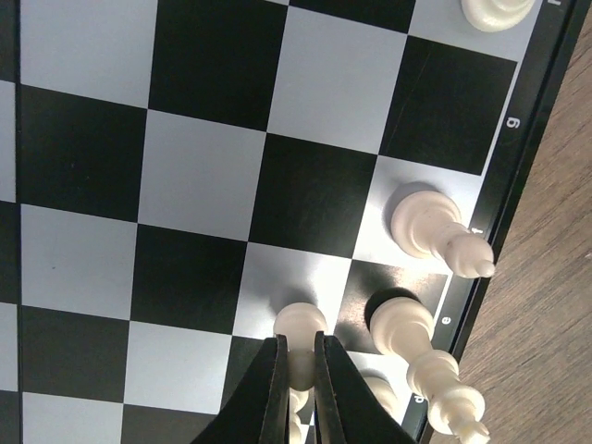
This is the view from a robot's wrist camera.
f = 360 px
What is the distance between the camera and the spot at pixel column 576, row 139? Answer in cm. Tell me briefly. 12.1 cm from the camera.
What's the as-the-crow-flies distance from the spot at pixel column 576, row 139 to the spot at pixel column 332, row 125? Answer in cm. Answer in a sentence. It's about 8.8 cm.
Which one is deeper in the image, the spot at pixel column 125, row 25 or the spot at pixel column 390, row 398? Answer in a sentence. I think the spot at pixel column 390, row 398.
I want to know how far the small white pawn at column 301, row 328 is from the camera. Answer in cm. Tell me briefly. Roughly 10.3 cm.
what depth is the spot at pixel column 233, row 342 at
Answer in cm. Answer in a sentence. I'd say 11.5 cm.
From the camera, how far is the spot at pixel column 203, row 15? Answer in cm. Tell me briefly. 8.9 cm from the camera.
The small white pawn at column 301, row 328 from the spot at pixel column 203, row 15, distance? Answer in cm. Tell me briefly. Roughly 8.6 cm in a straight line.
